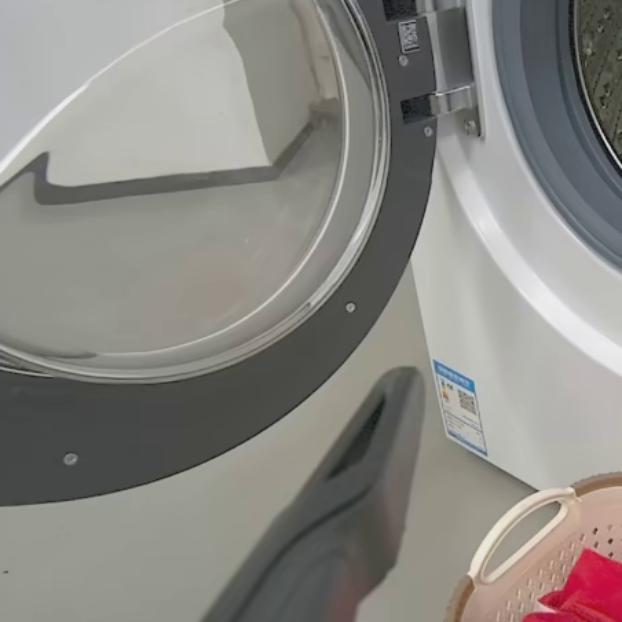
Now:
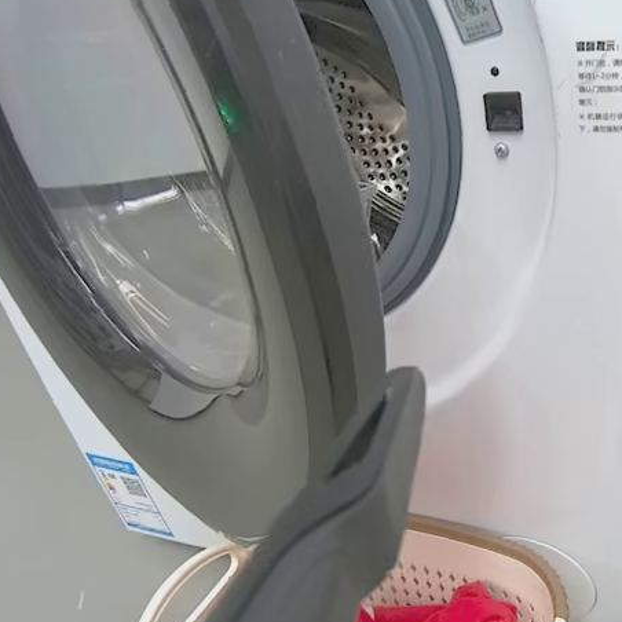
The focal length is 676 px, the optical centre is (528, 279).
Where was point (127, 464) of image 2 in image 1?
[468, 380]
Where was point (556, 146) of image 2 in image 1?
out of view
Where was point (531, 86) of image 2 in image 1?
out of view
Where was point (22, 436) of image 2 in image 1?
hidden
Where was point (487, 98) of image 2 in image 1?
out of view
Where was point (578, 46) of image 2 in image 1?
out of view
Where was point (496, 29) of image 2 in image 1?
out of view
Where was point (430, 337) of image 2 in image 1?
out of view
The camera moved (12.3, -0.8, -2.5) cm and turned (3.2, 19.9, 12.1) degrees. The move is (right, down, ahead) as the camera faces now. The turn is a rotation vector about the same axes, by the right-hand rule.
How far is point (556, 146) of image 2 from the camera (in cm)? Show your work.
Match in image 1: out of view, so can't triangulate
Depth ≈ 35.7 cm
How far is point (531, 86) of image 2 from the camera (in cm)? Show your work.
Match in image 1: out of view, so can't triangulate
Depth ≈ 36.0 cm
